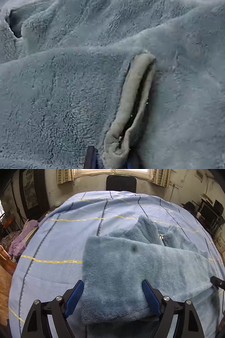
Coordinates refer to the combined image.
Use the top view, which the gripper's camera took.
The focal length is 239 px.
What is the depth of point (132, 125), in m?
0.118
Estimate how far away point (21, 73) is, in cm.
18.5
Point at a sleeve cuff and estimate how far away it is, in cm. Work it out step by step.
Pixel: (128, 137)
Edges: (117, 109), (143, 118)
Span in pixels = √((143 - 117)² + (118 - 109)²) = 28 px
True span ≈ 1.4 cm
Distance = focal length × true span / span in pixels = 239 × 1.4 / 28 = 11.9 cm
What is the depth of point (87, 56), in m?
0.153
